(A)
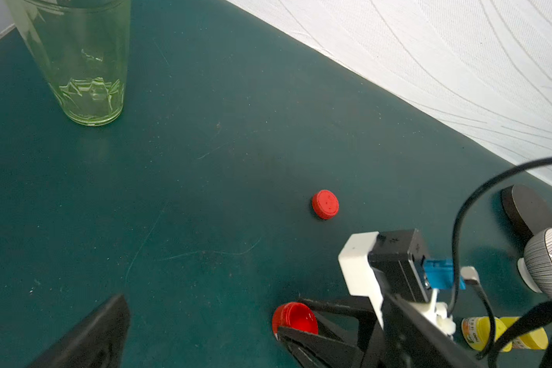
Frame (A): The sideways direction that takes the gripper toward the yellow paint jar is right.
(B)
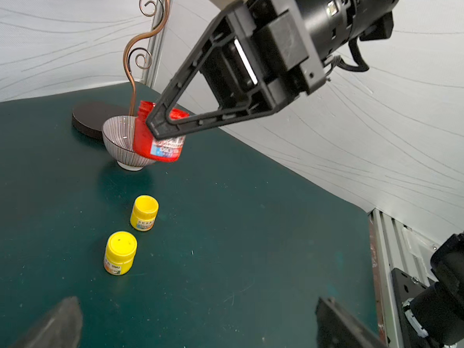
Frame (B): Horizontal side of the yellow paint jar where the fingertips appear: right
